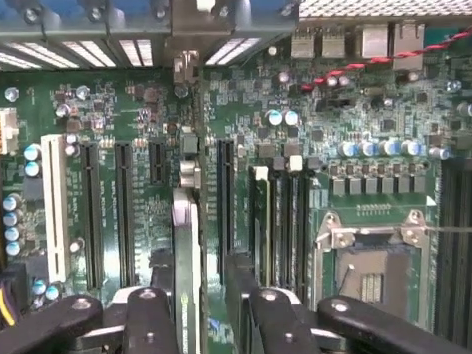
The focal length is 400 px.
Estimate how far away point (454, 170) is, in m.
0.247
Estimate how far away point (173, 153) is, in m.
0.239
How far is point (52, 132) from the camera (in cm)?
23.5
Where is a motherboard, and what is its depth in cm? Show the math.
Position in the image: (313, 181)
Opposite edges: (6, 224), (441, 188)
Size in pixels = √((441 − 6)² + (224 − 188)²) = 436 px
Actual size ≈ 27.0 cm
Depth = focal length × actual size ÷ size in pixels = 400 × 27.0 ÷ 436 = 24.8 cm
